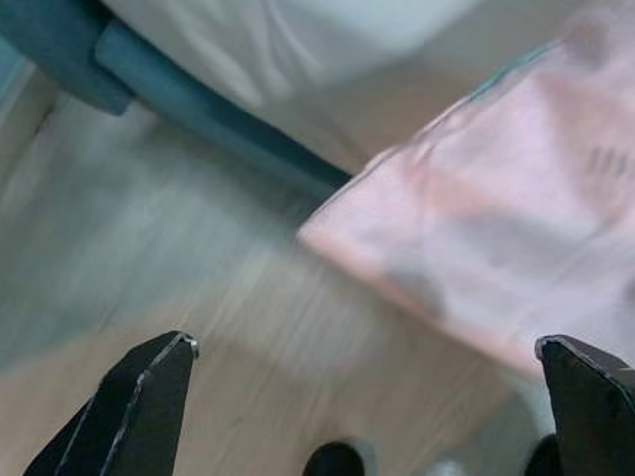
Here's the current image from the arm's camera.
<question>Depth to the surface at x=219, y=252, please.
(A) 64.9 cm
(B) 35.1 cm
(C) 19.0 cm</question>
<answer>A</answer>
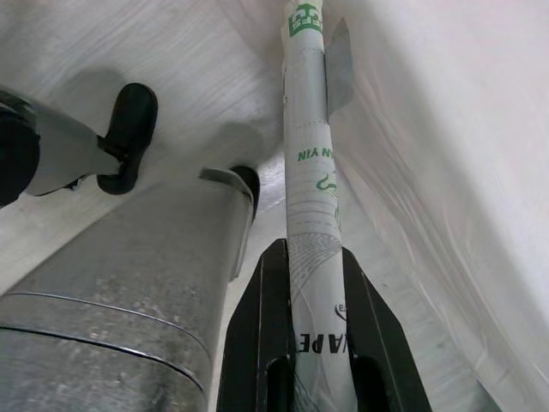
<question>Depth to the surface at x=51, y=48, please.
(A) 98.2 cm
(B) 57.8 cm</question>
<answer>B</answer>
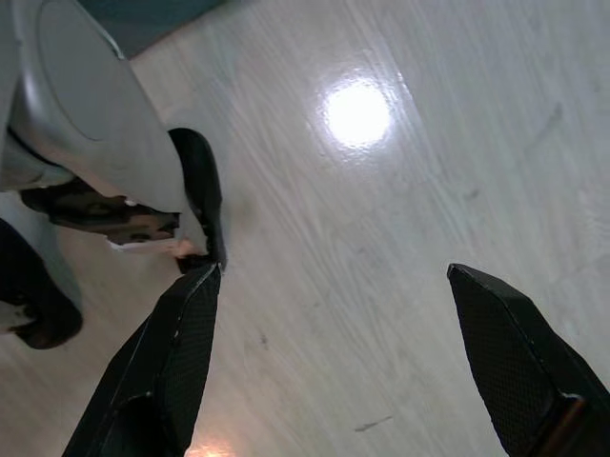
<question>Depth to the surface at x=269, y=35, please.
(A) 45.6 cm
(B) 76.0 cm
(C) 27.4 cm</question>
<answer>A</answer>
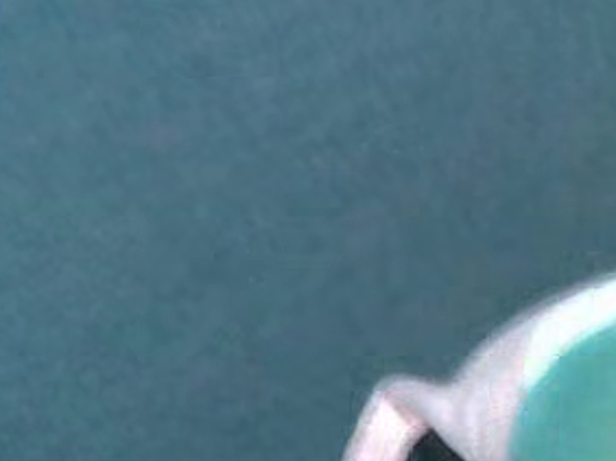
<question>Depth to the surface at x=582, y=55, please.
(A) 26.1 cm
(B) 13.5 cm</question>
<answer>A</answer>
